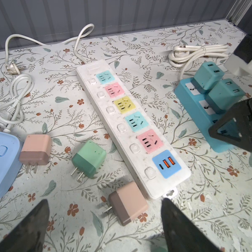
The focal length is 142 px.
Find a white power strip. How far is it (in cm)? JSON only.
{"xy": [134, 134], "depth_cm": 24.8}
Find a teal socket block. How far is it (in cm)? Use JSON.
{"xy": [193, 102], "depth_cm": 29.1}
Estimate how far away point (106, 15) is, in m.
0.459
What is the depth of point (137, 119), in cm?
26.5
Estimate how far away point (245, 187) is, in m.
0.234
